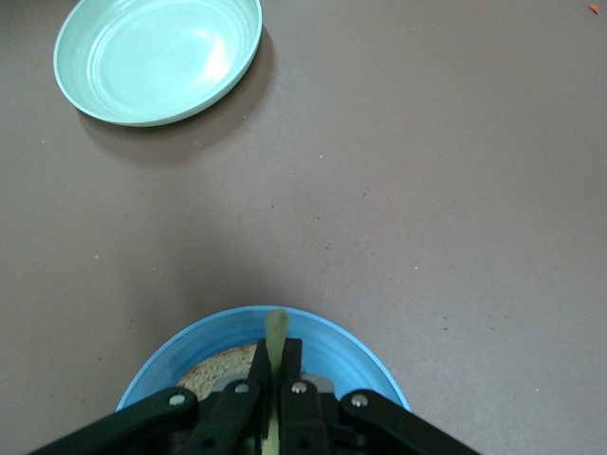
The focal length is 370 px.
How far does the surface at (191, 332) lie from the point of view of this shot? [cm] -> 24.6
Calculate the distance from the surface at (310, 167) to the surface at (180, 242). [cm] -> 12.1
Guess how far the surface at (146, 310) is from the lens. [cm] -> 27.6
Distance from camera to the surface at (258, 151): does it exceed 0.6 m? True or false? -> false
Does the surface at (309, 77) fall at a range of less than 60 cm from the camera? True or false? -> true
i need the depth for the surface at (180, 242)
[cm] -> 29.2
